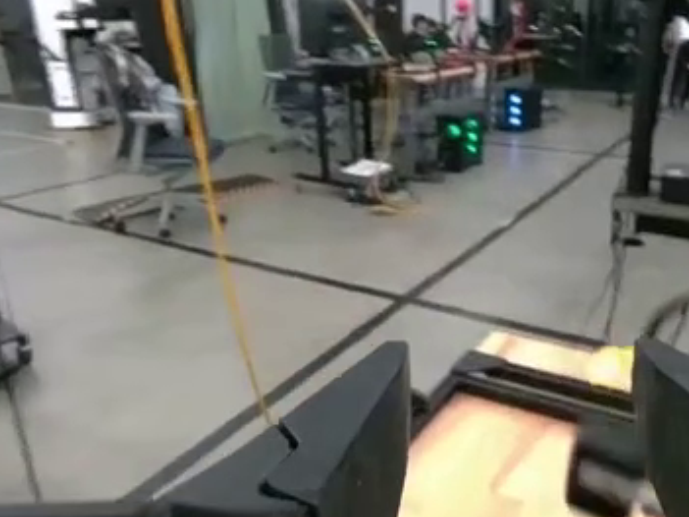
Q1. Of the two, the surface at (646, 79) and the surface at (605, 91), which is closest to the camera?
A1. The surface at (646, 79)

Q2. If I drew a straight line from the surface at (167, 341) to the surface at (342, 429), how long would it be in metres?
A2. Approx. 3.04 m

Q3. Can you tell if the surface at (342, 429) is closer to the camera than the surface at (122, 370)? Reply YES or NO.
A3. YES

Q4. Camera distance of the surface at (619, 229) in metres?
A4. Approx. 1.22 m

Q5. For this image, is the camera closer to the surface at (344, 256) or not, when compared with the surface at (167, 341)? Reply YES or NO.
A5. NO

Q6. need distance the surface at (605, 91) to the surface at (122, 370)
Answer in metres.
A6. Approx. 5.70 m

